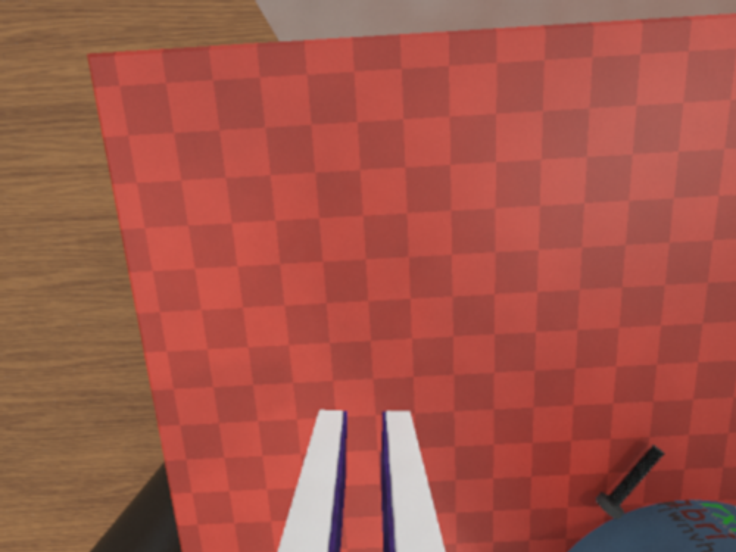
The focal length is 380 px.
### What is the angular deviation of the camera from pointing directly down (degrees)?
11

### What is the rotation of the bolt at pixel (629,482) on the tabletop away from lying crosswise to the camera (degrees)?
58

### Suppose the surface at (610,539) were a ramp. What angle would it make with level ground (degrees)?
89

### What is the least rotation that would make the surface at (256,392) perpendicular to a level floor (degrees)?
90

